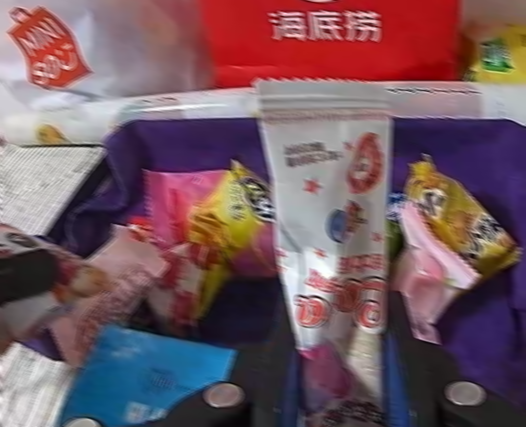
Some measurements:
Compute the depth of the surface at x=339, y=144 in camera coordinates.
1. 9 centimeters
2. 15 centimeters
1.

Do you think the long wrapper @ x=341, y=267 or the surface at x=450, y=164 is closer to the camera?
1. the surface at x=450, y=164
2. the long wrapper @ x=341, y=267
2.

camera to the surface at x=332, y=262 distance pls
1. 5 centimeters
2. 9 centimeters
2.

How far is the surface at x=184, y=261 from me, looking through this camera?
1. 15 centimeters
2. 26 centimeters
2.

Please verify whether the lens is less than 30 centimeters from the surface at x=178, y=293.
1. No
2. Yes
2.

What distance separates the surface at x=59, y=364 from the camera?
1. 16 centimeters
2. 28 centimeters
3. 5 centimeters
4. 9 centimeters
2.

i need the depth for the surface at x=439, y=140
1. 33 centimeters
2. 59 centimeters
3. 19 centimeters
1.

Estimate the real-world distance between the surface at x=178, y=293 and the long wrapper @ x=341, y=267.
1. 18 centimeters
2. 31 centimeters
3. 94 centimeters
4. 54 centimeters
1.

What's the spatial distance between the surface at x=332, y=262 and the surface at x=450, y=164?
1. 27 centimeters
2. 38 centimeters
1.

